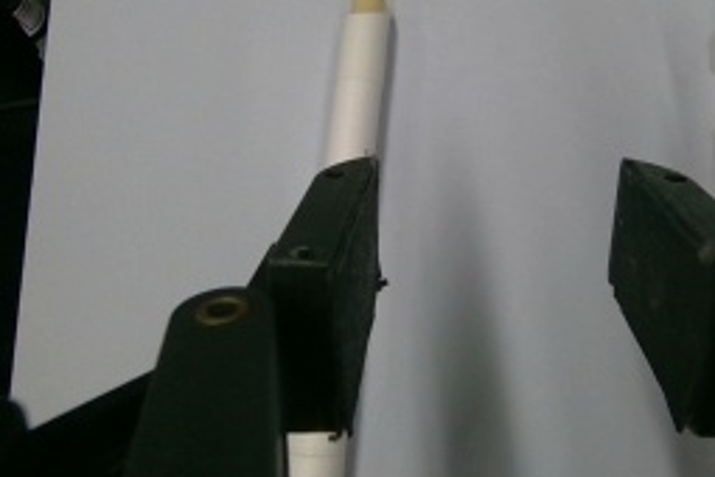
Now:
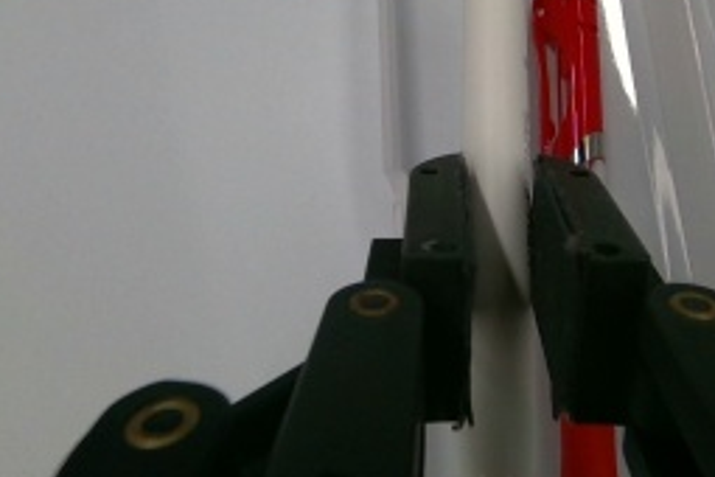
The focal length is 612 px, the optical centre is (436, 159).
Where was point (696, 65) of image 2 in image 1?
out of view
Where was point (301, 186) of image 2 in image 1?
[620, 454]
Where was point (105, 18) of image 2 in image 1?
[422, 225]
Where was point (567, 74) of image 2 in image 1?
out of view
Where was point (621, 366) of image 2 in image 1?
on the gripper
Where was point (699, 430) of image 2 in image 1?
on the gripper
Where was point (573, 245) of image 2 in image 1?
on the gripper
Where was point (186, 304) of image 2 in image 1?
out of view
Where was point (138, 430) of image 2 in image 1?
on the gripper
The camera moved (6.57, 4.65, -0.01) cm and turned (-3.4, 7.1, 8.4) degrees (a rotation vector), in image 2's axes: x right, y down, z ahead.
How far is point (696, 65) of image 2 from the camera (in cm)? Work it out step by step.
Match in image 1: out of view, so can't triangulate
Depth by eye ≈ 15.7 cm
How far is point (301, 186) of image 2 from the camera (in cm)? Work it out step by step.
Match in image 1: (620, 454)
Lens distortion: small
Without the rotation = (620, 454) rotated by (3.4, -7.1, -8.4) degrees = (572, 379)
Parallax in x = 572 - 301 = 271 px
Pixels from centre = 572 - 436 = 136 px
Depth = (focal length · move right - pixels from centre · move ahead) / parallax = (612 · 6.57 - 136 · (-0.01)) / 271 = (4020.84 - (-1.36)) / 271 = 4022.2 / 271 = 14.8 cm
